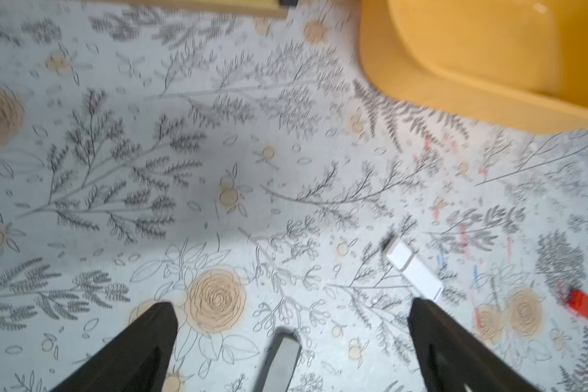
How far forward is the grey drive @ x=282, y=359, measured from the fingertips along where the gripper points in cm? 3.4 centimetres
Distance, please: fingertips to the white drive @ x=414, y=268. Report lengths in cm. 15.0 centimetres
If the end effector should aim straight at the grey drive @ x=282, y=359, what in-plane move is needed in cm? Left 0.2 centimetres, then down 9.5 centimetres
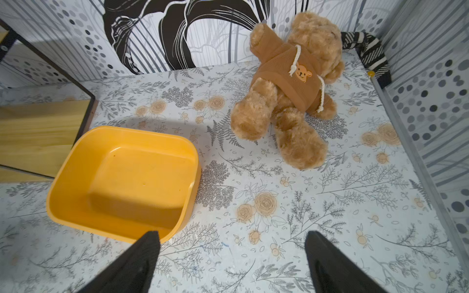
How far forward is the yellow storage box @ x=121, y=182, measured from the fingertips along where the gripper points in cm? 20.6 centimetres
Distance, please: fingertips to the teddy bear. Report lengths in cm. 25.3 centimetres
